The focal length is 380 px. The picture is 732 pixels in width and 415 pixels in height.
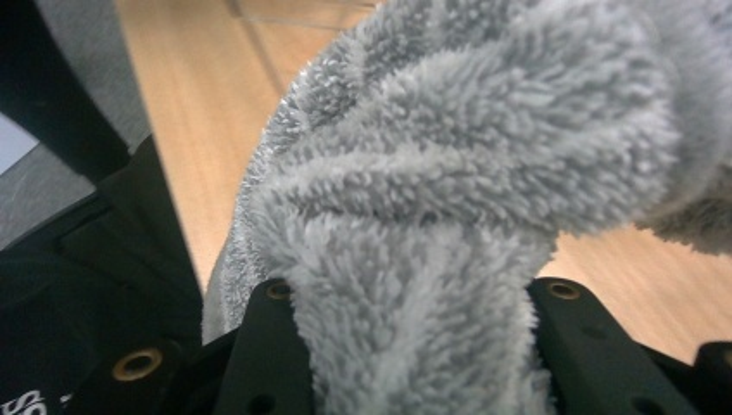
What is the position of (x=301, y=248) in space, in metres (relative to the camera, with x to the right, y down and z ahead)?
(-0.013, 0.008, 0.074)

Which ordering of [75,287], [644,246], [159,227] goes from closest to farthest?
[644,246], [75,287], [159,227]

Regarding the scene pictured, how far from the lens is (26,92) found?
31.2 cm

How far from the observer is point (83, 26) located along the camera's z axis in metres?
1.110

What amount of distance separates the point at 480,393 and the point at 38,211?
116.1cm

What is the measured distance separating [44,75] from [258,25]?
0.218 m

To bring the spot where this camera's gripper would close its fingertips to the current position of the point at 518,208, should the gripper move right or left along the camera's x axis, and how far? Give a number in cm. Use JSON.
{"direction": "right", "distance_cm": 1.6}

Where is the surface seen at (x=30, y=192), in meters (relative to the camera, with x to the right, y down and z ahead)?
(-0.824, -0.035, 0.916)

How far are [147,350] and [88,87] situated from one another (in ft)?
4.101

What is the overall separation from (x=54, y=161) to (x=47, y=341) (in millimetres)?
970

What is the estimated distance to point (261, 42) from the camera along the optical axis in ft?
0.730

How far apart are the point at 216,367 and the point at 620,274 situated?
0.535 feet

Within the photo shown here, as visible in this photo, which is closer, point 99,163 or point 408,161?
point 408,161

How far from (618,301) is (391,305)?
0.458 feet

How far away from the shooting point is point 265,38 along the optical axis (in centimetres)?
22.3

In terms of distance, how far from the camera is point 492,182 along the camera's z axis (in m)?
0.062

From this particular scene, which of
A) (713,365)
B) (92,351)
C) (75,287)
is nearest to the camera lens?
(713,365)

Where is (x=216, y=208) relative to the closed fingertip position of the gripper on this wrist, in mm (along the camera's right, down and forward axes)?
(-83, -6, 75)

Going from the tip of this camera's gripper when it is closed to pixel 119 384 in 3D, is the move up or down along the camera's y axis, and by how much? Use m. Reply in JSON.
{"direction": "down", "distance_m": 0.021}

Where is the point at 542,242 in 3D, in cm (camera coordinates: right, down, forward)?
(3.1, 0.6, 6.5)

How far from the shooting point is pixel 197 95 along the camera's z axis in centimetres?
21.3

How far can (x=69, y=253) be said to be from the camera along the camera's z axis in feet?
0.926

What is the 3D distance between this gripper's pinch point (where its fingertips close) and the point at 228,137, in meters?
0.129

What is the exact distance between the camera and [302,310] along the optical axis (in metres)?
0.069

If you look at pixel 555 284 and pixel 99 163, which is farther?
pixel 99 163

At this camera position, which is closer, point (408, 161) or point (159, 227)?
point (408, 161)

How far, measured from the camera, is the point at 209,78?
0.216 meters
